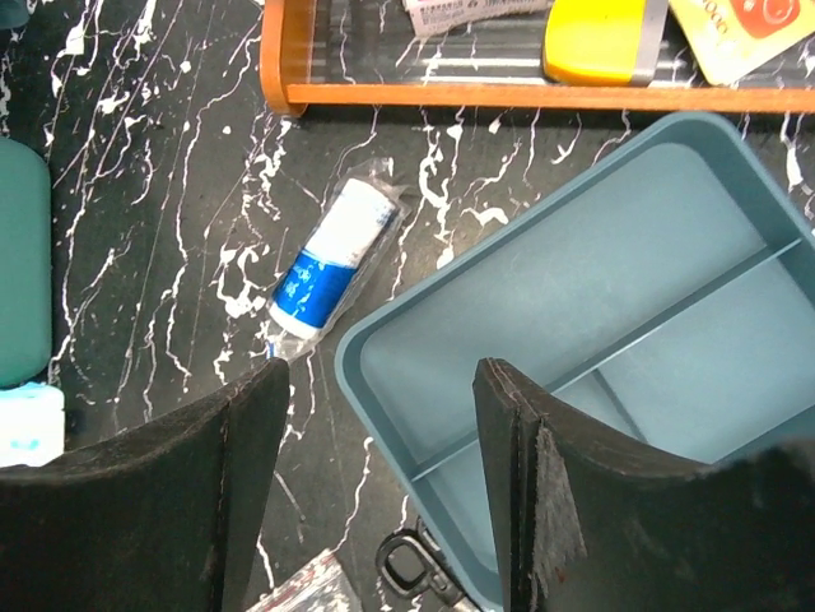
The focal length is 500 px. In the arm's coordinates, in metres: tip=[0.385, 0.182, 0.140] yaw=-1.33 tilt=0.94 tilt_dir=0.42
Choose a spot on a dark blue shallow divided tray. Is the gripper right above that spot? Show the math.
Dark blue shallow divided tray: pixel (650, 292)
Where the gripper would land: (437, 352)
Offset right in the image ≈ 0.106 m
Offset up in the image ≈ 0.031 m
Image right, in the arm's axes = (cos(yaw), sin(yaw)) = (cos(-1.33), sin(-1.33)) = (0.238, -0.971)
Image up, in the arm's axes = (-sin(yaw), cos(yaw)) = (0.971, 0.238)
Move = offset right × image right + offset up × image up = 0.106 × (0.238, -0.971) + 0.031 × (0.971, 0.238) = (0.055, -0.096) m
Target = tip + move = (0.385, 0.182) + (0.055, -0.096) = (0.440, 0.086) m
Length of the move = √(0.055² + (-0.096)²) = 0.111 m
Lined up (within 0.02 m)? 0.111 ≥ 0.02, so no
